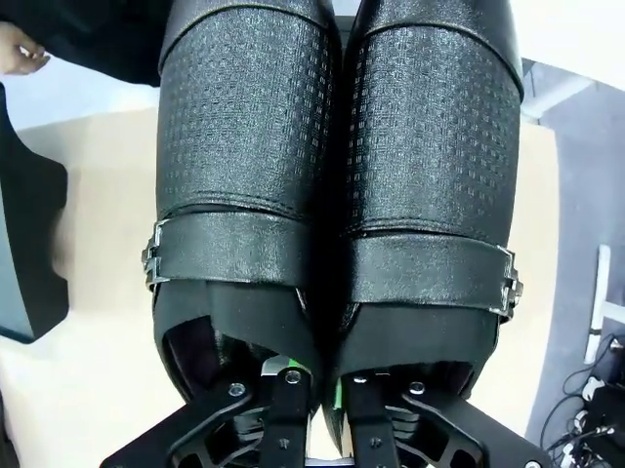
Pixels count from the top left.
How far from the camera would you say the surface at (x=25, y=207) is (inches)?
10.0
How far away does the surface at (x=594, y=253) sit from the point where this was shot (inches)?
43.1
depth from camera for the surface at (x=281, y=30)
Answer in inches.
4.1
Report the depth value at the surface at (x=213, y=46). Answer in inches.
4.1
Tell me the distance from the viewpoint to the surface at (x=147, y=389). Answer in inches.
12.3
